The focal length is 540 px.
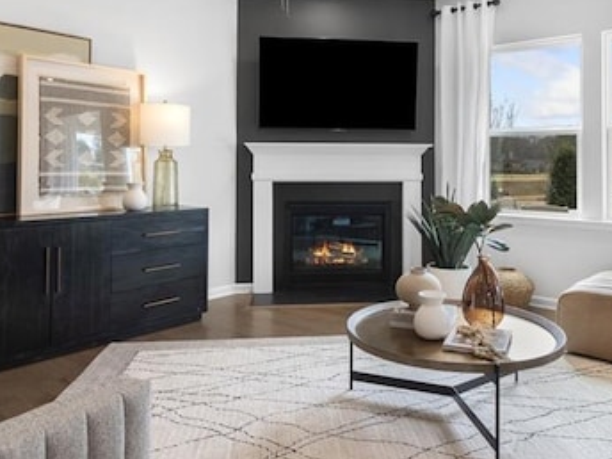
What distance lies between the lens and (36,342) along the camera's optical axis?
3487 mm

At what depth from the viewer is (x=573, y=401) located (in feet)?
8.97

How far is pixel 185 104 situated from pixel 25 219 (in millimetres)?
1729

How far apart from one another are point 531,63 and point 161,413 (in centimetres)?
397

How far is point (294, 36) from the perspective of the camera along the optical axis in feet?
16.1

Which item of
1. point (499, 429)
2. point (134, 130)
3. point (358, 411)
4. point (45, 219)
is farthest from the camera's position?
point (134, 130)

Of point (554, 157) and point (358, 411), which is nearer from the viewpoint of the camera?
point (358, 411)

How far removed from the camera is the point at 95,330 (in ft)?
12.3

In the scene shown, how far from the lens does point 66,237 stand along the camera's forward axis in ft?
11.7

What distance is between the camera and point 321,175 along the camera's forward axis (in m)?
4.94

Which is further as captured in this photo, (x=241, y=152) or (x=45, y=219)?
(x=241, y=152)

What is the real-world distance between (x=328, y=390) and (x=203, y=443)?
74cm

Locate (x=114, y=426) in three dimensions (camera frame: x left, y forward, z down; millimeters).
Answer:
(407, 1256, 419)

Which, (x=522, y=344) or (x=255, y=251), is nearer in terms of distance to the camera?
(x=522, y=344)

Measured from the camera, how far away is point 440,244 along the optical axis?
324 cm

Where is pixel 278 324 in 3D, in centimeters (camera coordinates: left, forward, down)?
(19, 418, 70)

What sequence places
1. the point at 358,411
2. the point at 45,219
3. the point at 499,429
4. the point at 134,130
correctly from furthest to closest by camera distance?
the point at 134,130
the point at 45,219
the point at 358,411
the point at 499,429

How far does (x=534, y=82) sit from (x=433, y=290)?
9.41 ft

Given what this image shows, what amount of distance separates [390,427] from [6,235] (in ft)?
7.90

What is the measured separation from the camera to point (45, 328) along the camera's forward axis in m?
3.52

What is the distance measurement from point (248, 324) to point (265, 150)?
5.23 feet

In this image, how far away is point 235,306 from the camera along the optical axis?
4.70m

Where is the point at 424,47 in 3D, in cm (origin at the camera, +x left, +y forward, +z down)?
(-114, 499, -175)
